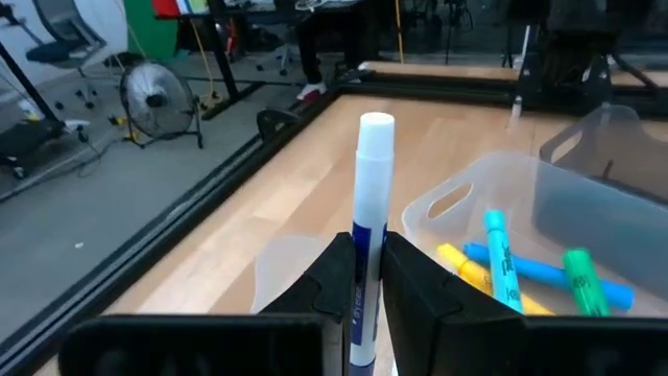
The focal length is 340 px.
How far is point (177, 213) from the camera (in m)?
0.414
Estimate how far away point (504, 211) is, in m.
0.334
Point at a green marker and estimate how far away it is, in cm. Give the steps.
Location: (578, 265)
Edges: (571, 289), (598, 279)
Apparent span = √((598 - 571)² + (289 - 279)²) = 29 px
Actual span ≈ 2.0 cm
Distance from the camera = focal length × actual span / apparent span = 340 × 2.0 / 29 = 23.4 cm
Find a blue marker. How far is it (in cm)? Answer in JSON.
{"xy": [504, 277], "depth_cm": 25.4}
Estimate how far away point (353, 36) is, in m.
2.288
